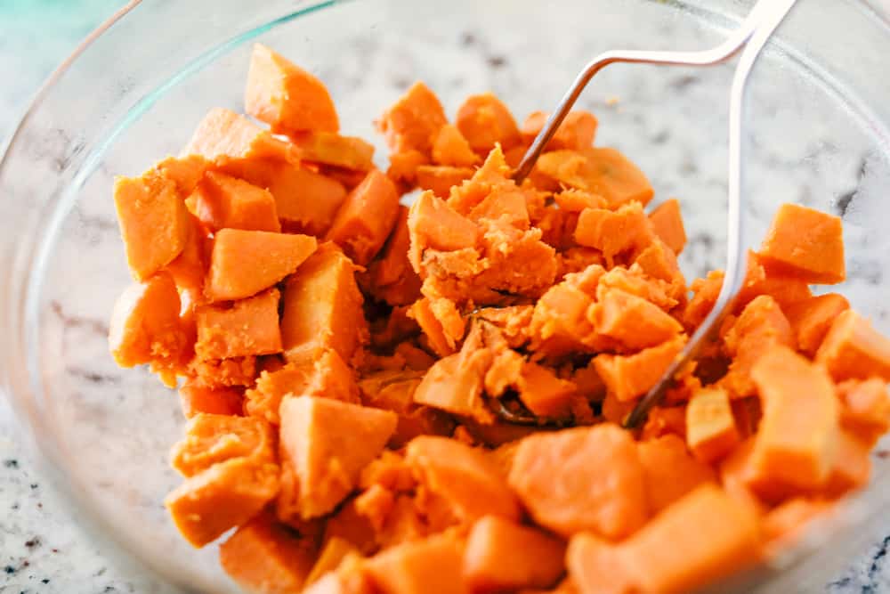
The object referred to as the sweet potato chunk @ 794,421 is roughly 4 cm long.
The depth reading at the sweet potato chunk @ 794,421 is 34 cm.
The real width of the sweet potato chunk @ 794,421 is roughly 2 cm.
